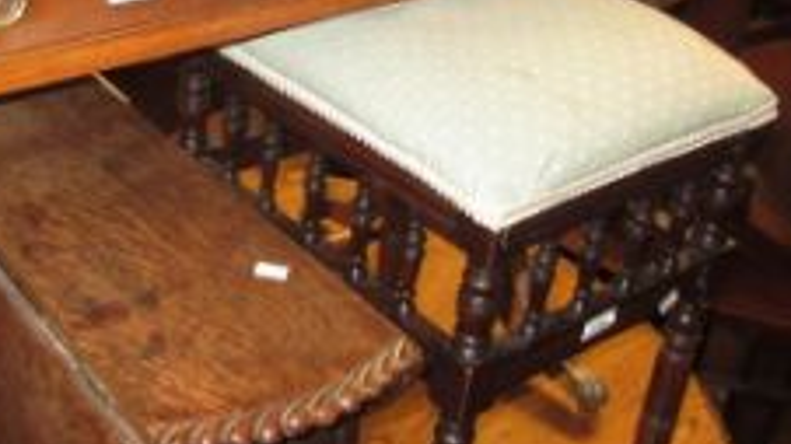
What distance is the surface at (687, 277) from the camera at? 1.44 m
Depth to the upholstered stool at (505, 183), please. 1.25 m
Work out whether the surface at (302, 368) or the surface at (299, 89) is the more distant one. the surface at (299, 89)
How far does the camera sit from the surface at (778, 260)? 2.01 m
